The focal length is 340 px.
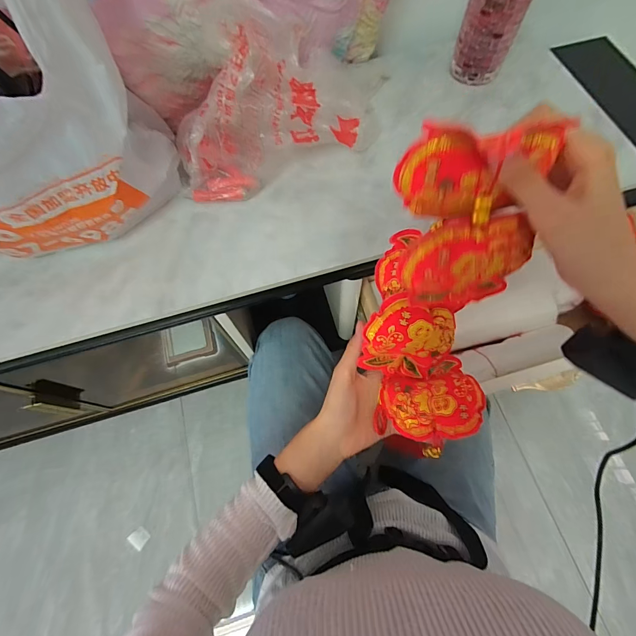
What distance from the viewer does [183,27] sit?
0.370 meters

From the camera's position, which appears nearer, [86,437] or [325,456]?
[325,456]

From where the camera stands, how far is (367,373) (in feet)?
1.226

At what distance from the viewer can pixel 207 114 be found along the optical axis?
37.0cm

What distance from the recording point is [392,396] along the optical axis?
34.6 cm

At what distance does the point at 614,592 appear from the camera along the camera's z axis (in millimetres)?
714

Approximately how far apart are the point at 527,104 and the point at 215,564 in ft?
2.260

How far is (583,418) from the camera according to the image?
0.844 meters

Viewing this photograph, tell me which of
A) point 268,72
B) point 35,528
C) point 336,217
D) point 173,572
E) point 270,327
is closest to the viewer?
point 173,572

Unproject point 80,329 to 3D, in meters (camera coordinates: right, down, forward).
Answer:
(-0.264, 0.013, 0.383)

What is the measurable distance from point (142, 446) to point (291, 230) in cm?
71.1

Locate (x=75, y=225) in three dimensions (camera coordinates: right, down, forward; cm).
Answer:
(-24.5, -9.4, 34.9)

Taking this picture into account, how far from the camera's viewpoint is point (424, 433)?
324 millimetres

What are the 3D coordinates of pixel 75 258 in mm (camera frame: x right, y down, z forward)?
(-285, -70, 407)

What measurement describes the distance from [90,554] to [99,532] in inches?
1.66

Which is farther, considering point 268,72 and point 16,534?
point 16,534

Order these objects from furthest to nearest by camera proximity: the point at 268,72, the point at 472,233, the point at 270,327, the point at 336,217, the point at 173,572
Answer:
the point at 270,327
the point at 336,217
the point at 268,72
the point at 173,572
the point at 472,233

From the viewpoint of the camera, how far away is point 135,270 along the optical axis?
1.334ft

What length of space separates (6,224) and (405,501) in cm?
52.0

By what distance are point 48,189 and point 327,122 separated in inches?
11.38

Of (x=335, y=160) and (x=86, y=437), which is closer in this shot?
(x=335, y=160)

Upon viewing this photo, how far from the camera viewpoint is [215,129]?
0.372 m

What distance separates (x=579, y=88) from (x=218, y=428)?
3.102 ft
